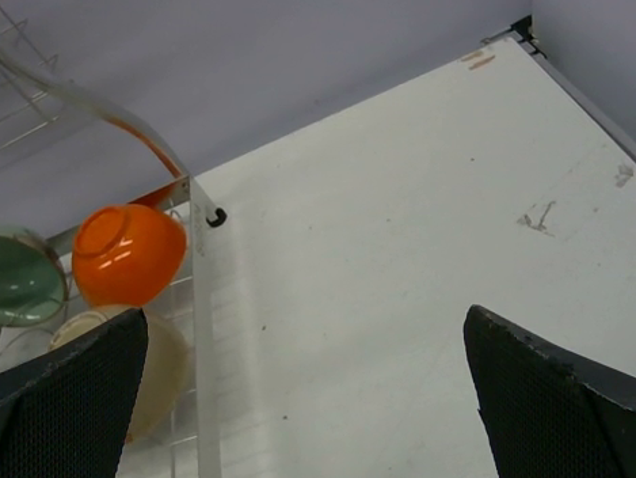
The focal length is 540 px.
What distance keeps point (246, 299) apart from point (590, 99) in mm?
414

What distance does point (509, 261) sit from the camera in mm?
429

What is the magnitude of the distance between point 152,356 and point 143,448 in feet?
0.34

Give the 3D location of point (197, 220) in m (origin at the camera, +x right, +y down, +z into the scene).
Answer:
(-0.116, -0.018, 0.510)

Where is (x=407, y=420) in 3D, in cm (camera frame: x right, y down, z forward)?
(6.4, 12.9, 38.0)

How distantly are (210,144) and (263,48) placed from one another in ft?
0.44

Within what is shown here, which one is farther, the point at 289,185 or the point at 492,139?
the point at 289,185

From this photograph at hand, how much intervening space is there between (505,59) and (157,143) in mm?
378

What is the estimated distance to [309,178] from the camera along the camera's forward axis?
57.5 cm

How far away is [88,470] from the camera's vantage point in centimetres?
10.8

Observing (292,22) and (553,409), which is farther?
(292,22)

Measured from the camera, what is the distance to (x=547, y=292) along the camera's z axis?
0.40 m

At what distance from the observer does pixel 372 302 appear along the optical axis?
45.2 cm

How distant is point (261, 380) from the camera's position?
0.45 meters

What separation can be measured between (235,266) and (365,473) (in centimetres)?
24.5

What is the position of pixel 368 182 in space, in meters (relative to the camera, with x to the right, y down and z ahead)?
(0.050, -0.057, 0.541)

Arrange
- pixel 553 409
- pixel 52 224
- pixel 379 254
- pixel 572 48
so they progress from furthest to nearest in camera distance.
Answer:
pixel 52 224, pixel 572 48, pixel 379 254, pixel 553 409

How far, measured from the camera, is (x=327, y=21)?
0.57m

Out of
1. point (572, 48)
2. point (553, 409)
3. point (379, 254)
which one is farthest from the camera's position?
point (572, 48)

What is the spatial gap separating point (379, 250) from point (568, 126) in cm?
20.9

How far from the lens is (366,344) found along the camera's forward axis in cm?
43.0

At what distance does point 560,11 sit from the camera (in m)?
0.55

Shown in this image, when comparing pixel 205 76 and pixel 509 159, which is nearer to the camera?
pixel 509 159
